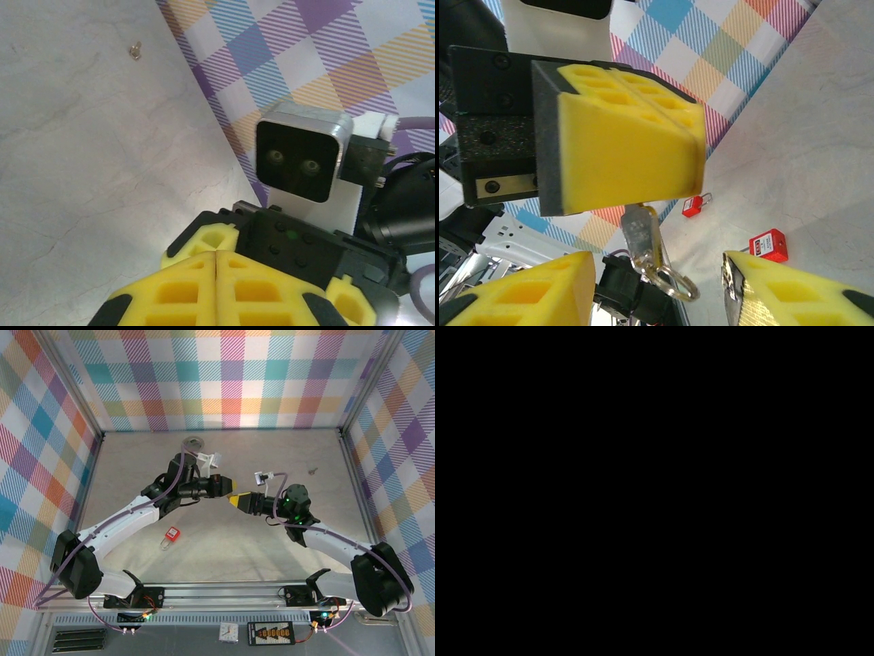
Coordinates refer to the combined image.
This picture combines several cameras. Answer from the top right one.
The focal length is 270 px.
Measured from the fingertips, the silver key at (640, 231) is 0.014 m away.
